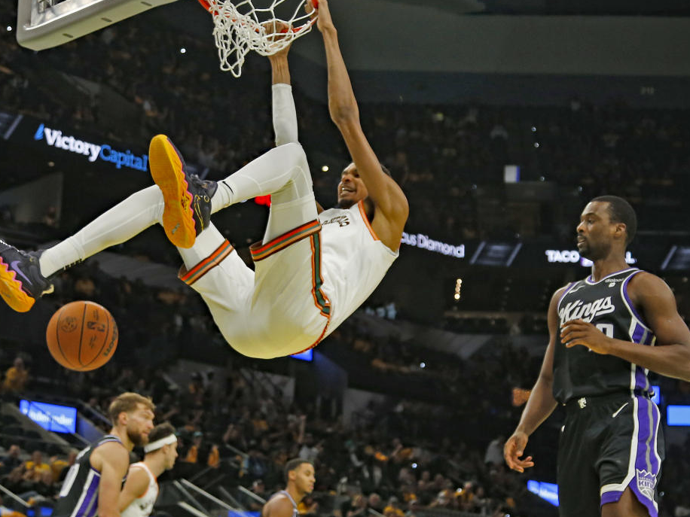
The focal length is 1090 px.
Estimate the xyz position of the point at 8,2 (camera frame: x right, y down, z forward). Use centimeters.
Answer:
(-682, -520, 2198)

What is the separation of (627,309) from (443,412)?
70.0 ft

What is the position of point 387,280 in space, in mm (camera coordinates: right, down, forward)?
(1120, 573, 28560)

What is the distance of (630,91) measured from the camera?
92.7 ft

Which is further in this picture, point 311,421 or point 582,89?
point 582,89

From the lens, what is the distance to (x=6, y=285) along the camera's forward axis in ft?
15.5

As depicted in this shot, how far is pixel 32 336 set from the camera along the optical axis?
20.6m

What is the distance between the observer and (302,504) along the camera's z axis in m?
18.6

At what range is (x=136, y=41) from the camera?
24740 millimetres

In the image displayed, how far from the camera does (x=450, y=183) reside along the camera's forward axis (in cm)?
2788

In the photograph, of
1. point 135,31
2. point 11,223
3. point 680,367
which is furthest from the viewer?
point 135,31

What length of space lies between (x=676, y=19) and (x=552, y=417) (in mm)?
10775

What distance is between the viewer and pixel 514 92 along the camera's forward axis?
28.3 metres

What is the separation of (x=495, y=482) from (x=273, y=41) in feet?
64.1

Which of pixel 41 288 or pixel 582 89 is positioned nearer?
pixel 41 288

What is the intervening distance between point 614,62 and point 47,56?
14313 mm

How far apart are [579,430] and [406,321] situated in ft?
77.9

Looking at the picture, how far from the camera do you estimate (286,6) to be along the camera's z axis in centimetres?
674

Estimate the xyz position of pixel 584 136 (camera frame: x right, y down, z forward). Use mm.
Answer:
(6292, -3200, 28308)

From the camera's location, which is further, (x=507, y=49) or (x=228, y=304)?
(x=507, y=49)

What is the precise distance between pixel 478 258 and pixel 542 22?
20.7 feet

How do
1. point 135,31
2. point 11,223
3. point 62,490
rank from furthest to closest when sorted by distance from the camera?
point 135,31, point 11,223, point 62,490

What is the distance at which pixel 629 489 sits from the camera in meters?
4.68
